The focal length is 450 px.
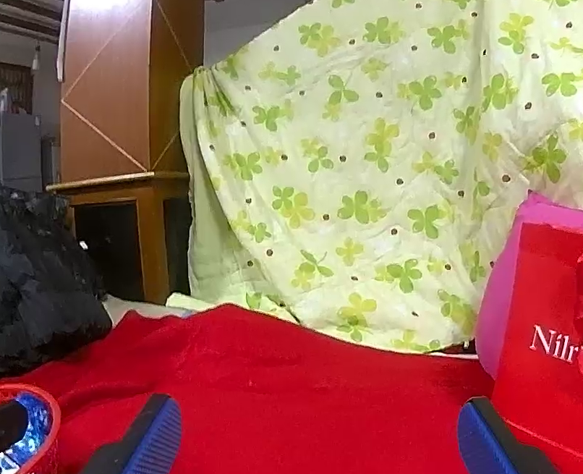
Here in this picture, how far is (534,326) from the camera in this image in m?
0.532

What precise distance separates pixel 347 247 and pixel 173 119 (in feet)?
2.290

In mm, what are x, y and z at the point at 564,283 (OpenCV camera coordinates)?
(350, 53, 492)

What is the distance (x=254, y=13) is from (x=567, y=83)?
4003 mm

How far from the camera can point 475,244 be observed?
1.094 metres

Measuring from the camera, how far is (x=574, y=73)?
786mm

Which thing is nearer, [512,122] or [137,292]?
[512,122]

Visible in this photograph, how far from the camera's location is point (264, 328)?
99.5 centimetres

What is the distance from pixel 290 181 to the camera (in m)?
1.314

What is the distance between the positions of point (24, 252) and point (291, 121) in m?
0.848

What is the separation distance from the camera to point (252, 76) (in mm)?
1378

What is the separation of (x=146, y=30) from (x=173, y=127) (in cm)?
33.7

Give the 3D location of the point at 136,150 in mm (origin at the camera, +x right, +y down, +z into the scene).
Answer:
(-468, -265, 1272)

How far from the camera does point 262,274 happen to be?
133.4 cm

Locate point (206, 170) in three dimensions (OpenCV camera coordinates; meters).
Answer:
(-0.266, -0.210, 1.371)

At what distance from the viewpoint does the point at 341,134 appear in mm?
1287

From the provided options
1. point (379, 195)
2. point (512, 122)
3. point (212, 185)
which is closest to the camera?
point (512, 122)

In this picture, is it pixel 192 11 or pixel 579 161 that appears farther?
pixel 192 11

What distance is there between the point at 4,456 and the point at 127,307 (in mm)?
783

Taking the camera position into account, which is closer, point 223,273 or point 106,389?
point 106,389

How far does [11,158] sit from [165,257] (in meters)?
3.685

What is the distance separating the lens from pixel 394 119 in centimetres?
123.9

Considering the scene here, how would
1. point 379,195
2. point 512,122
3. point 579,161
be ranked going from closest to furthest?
point 579,161, point 512,122, point 379,195
